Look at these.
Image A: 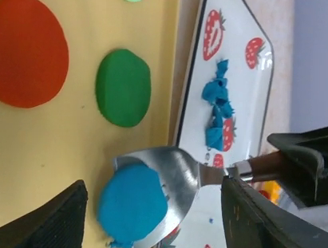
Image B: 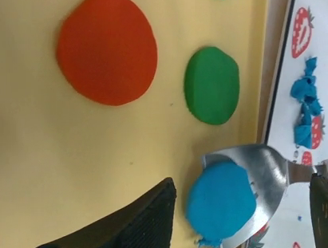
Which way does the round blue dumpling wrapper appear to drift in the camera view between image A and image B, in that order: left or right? right
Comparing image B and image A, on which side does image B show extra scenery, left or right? left
